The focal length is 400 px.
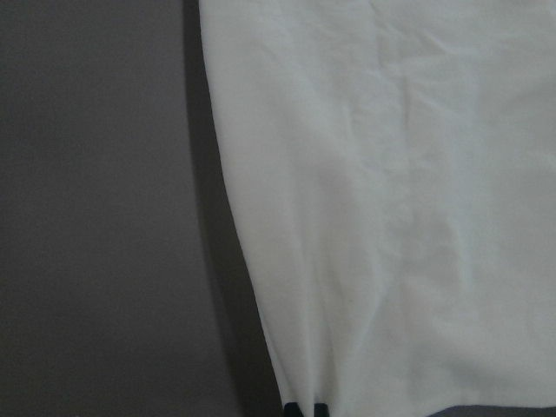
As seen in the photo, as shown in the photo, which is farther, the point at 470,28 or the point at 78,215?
the point at 470,28

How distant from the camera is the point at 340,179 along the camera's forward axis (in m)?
0.178

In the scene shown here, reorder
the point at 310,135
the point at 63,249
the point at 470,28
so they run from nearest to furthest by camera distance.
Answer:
the point at 63,249, the point at 310,135, the point at 470,28

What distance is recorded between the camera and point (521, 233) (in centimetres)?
19.9

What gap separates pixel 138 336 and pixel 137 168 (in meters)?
0.068

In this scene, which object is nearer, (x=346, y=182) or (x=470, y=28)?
(x=346, y=182)

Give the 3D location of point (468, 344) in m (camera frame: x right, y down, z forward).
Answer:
(0.085, 0.060, 0.181)

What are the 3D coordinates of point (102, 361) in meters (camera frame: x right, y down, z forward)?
(-0.067, 0.058, 0.154)

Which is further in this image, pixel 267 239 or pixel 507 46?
pixel 507 46

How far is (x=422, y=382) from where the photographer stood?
0.178 metres

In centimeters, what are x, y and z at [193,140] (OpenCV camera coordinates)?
(-3.7, -3.1, 17.5)

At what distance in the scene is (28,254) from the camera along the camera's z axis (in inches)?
6.14

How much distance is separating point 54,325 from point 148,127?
0.285ft

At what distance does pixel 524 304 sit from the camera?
0.633ft

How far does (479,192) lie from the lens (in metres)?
0.199

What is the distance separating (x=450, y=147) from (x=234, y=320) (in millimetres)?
131

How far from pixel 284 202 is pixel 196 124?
52 mm

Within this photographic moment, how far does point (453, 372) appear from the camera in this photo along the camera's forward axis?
18.0cm

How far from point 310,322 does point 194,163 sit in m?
0.082

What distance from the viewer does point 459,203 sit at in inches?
7.60

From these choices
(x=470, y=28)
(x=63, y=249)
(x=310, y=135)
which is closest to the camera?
(x=63, y=249)

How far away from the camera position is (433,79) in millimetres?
202

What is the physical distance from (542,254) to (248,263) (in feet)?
0.480
